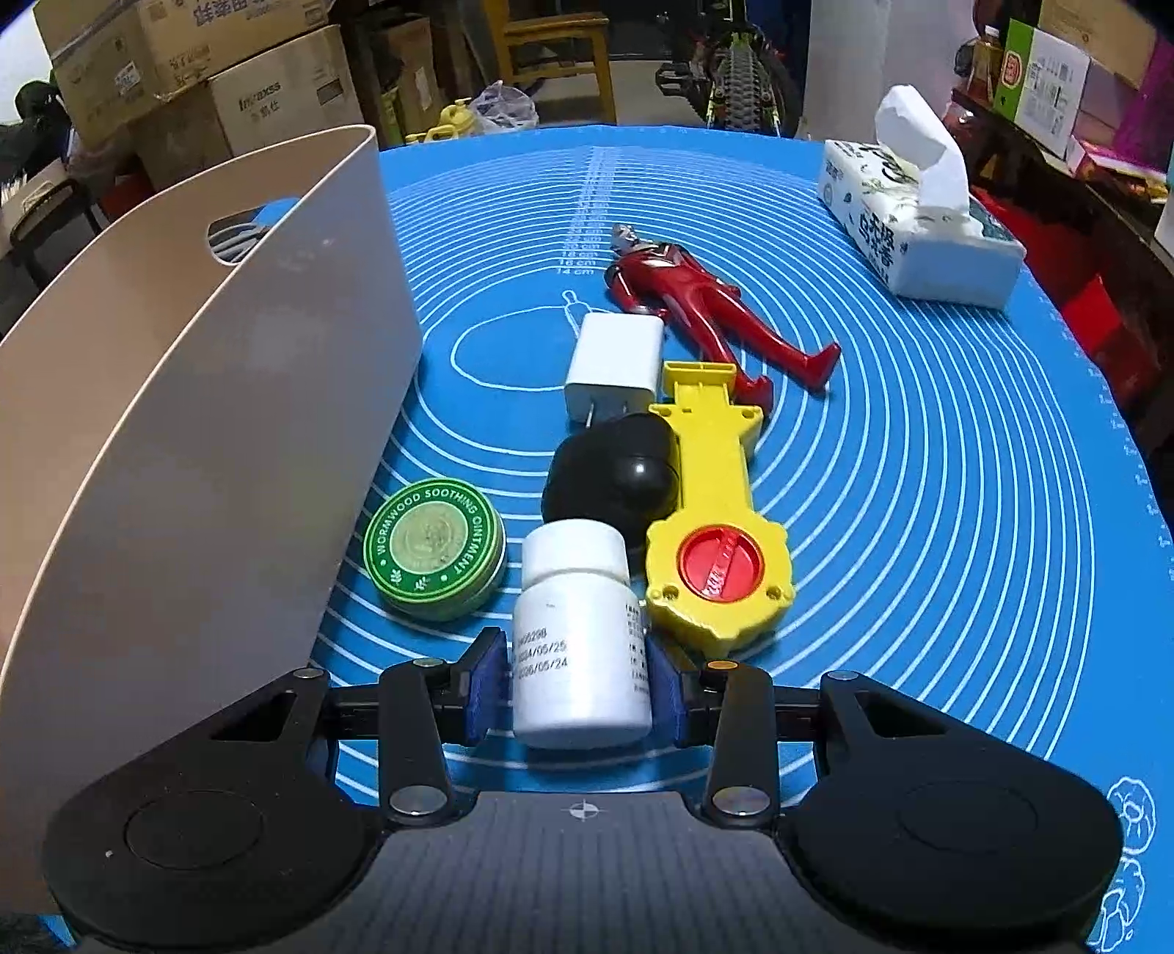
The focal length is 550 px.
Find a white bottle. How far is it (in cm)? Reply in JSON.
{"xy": [580, 677], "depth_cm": 12.0}
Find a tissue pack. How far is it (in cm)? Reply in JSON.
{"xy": [927, 253], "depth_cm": 23.6}
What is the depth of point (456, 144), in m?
0.452
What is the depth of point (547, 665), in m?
0.124
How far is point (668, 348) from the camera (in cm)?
25.1
